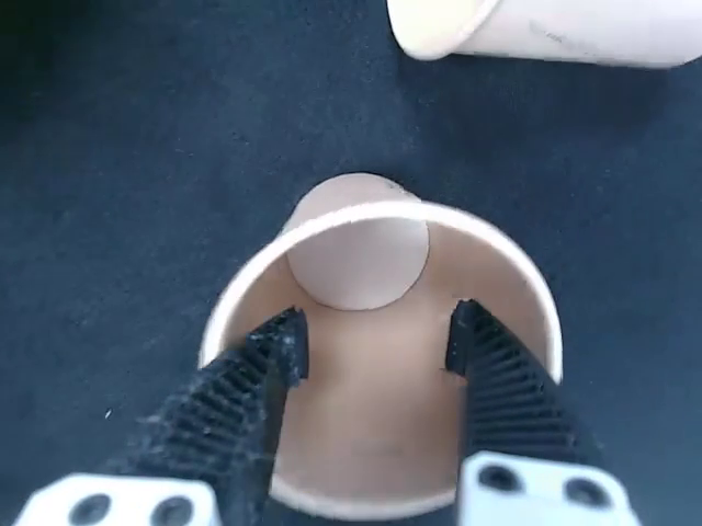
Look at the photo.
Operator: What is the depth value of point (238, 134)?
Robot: 16.8 cm
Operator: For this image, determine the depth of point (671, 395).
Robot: 22.6 cm
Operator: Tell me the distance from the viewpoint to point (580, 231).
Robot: 19.6 cm
